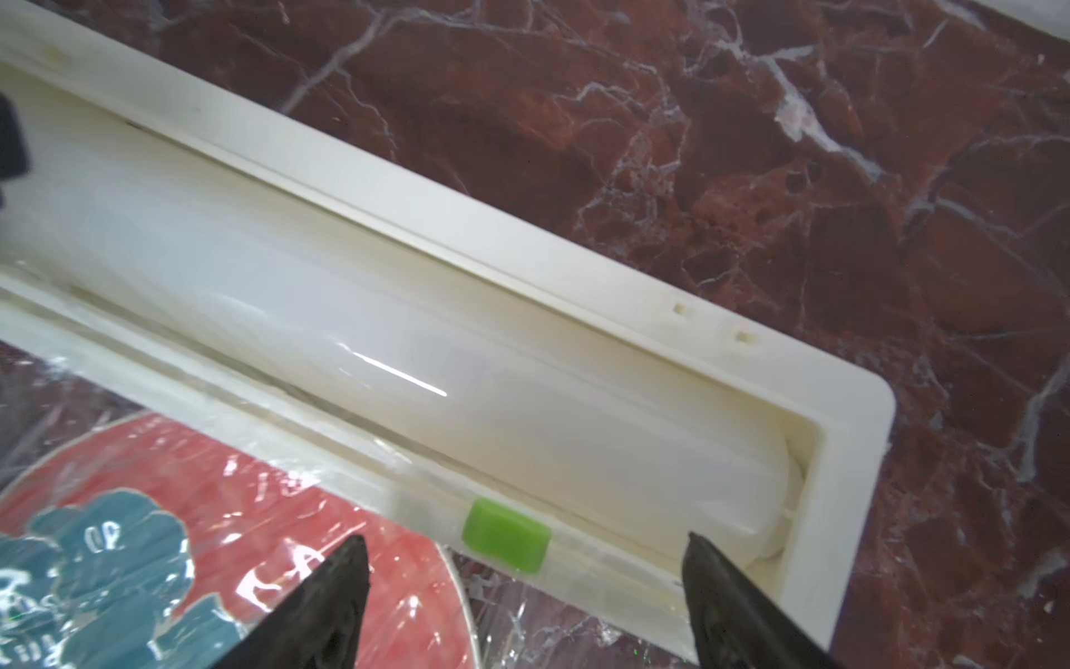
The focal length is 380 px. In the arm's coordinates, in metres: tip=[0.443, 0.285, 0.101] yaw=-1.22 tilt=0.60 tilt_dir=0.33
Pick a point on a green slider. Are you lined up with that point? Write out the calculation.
Green slider: pixel (507, 541)
Going straight down, the gripper lands at: (525, 541)
Error right in the picture ≈ -0.005 m
Error up in the picture ≈ 0.000 m
Picture right, in the arm's axes = (cos(yaw), sin(yaw)) = (cos(-1.22), sin(-1.22)) = (0.344, -0.939)
Picture up, in the arm's axes = (-sin(yaw), cos(yaw)) = (0.939, 0.344)
Move = error right × picture right + error up × picture up = -0.005 × (0.344, -0.939) + 0.000 × (0.939, 0.344) = (-0.002, 0.005) m
New position = tip + move = (0.443, 0.285) + (-0.002, 0.005) = (0.441, 0.290) m
Distance to move = √((-0.002)² + 0.005²) = 0.005 m
Lined up (within 0.02 m)? 0.005 < 0.02, so yes
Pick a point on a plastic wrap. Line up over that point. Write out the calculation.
Plastic wrap: pixel (278, 499)
Going straight down, the gripper lands at: (525, 541)
Error right in the picture ≈ -0.107 m
Error up in the picture ≈ -0.008 m (as if seen from straight overhead; perspective puts the point's pixel above the landing spot)
Picture right, in the arm's axes = (cos(yaw), sin(yaw)) = (cos(-1.22), sin(-1.22)) = (0.344, -0.939)
Picture up, in the arm's axes = (-sin(yaw), cos(yaw)) = (0.939, 0.344)
Move = error right × picture right + error up × picture up = -0.107 × (0.344, -0.939) + (-0.008) × (0.939, 0.344) = (-0.044, 0.098) m
New position = tip + move = (0.443, 0.285) + (-0.044, 0.098) = (0.399, 0.383) m
Distance to move = √((-0.044)² + 0.098²) = 0.107 m
Lined up before moving (within 0.02 m)? 0.107 ≥ 0.02, so no
